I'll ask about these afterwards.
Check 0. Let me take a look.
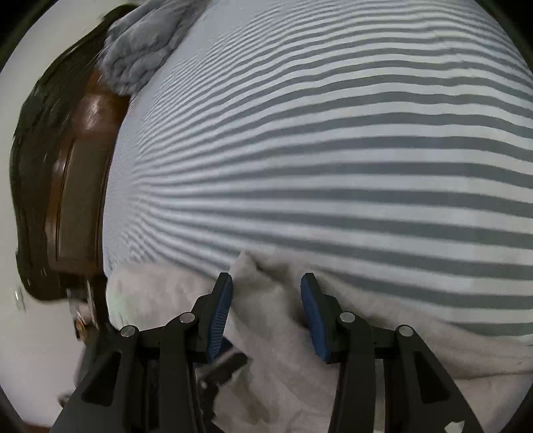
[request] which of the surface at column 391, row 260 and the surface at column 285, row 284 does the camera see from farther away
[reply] surface at column 285, row 284
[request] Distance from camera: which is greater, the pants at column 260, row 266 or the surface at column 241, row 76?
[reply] surface at column 241, row 76
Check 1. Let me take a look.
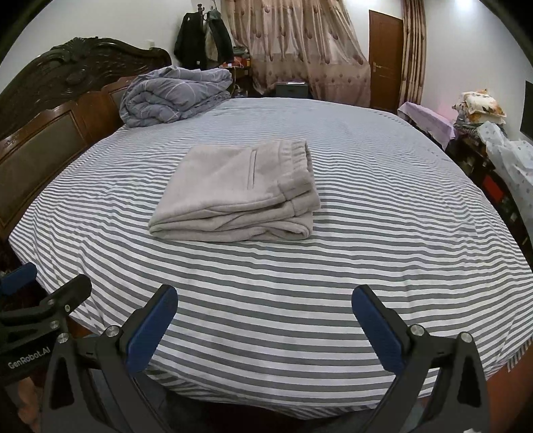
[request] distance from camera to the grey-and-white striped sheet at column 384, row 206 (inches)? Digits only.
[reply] 14.8
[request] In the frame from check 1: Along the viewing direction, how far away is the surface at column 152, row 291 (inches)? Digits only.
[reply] 9.7
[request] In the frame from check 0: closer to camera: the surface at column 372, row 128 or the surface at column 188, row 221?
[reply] surface at column 372, row 128
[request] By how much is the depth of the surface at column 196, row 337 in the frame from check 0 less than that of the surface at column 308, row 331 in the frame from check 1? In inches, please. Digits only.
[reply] 5.8
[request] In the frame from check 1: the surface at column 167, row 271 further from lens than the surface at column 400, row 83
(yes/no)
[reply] no
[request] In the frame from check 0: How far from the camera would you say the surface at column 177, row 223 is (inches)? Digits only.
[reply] 9.8
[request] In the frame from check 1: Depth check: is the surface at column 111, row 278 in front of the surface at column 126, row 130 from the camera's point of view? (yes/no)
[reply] yes
